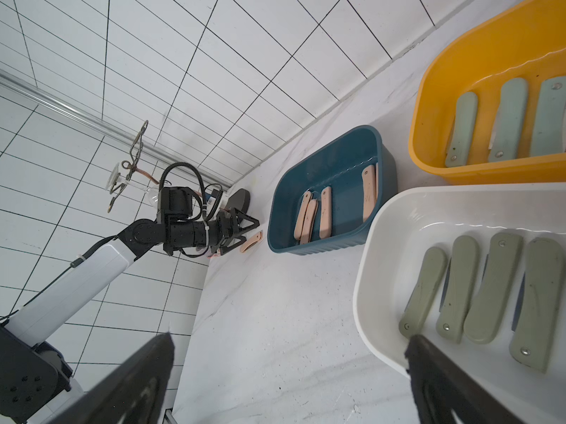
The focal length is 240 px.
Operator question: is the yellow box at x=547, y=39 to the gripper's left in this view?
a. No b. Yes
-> a
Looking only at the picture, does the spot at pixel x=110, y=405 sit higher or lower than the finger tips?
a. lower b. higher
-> a
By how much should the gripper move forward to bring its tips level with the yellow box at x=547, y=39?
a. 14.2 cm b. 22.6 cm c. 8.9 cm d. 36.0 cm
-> b
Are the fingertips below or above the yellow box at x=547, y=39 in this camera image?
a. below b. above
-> a
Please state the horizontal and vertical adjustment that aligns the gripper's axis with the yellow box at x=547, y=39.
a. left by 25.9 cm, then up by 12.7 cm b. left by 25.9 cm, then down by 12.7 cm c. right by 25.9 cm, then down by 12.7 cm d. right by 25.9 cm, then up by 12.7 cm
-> d
